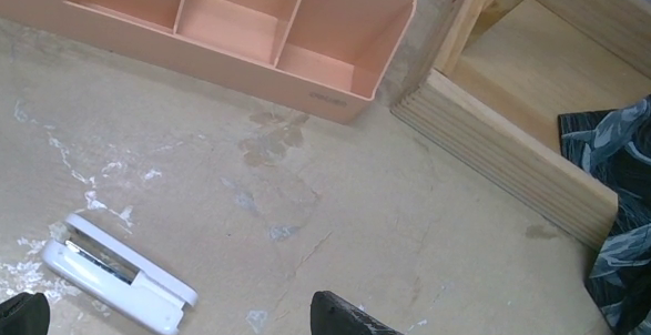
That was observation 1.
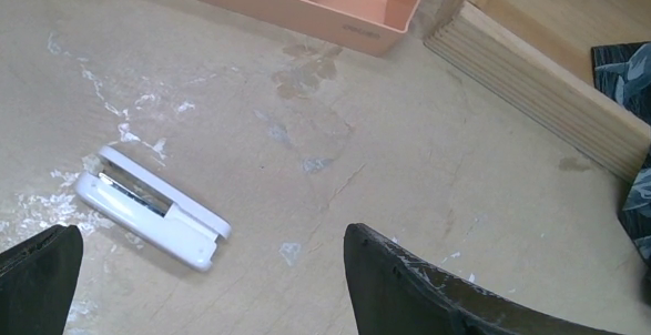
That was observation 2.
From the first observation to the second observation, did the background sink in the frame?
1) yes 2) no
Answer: 2) no
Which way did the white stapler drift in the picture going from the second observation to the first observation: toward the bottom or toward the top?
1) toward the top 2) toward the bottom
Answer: 2) toward the bottom
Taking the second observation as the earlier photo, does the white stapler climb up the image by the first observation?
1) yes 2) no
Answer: 2) no
